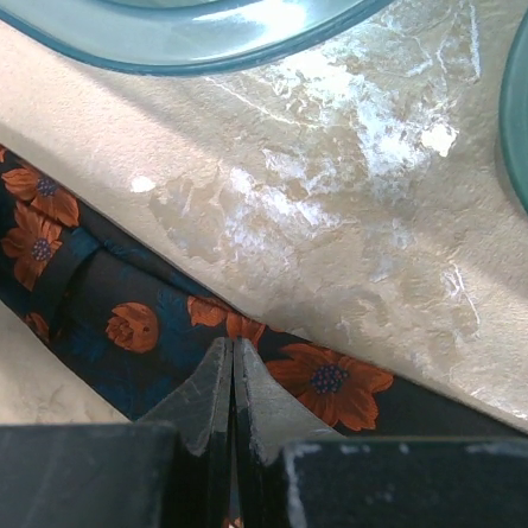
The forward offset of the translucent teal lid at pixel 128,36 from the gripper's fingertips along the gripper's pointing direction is 18mm.
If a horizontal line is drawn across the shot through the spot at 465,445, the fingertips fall above it.
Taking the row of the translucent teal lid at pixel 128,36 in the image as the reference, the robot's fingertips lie below it.
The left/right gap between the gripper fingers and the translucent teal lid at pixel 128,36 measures 21mm left.
